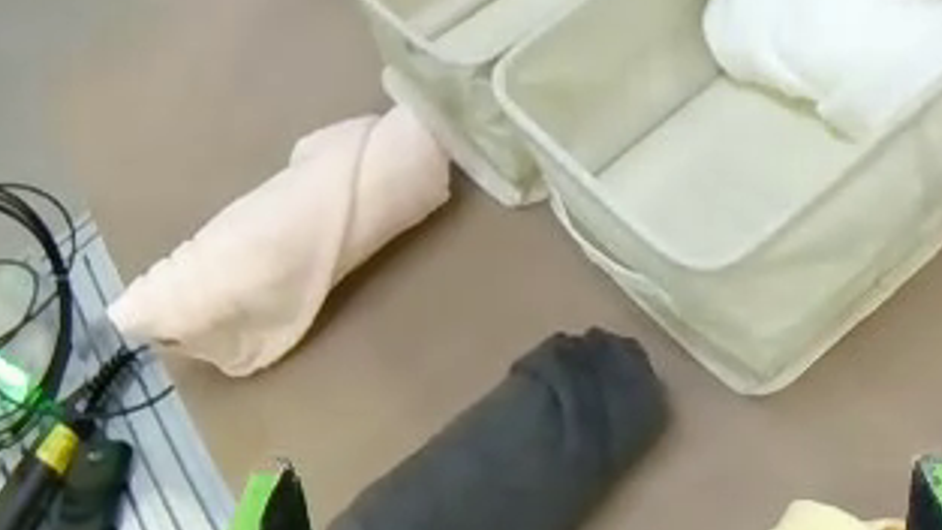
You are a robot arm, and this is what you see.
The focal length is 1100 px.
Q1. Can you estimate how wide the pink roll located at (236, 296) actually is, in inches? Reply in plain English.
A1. To fit around the pink roll located at (236, 296), the fingers should spread 3.3 inches.

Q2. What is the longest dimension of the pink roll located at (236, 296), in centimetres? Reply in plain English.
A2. The physical length of the pink roll located at (236, 296) comes to roughly 22.0 centimetres.

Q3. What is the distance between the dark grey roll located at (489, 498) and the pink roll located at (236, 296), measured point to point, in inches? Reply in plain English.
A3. The segment joining the dark grey roll located at (489, 498) and the pink roll located at (236, 296) has a length of 9.3 inches.

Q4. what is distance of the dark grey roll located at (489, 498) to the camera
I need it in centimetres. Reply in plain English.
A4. Measured from the camera, the dark grey roll located at (489, 498) is 54.6 centimetres away.

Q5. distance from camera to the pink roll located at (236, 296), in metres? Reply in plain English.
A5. In this image, the depth of the pink roll located at (236, 296) is roughly 0.671 metres.

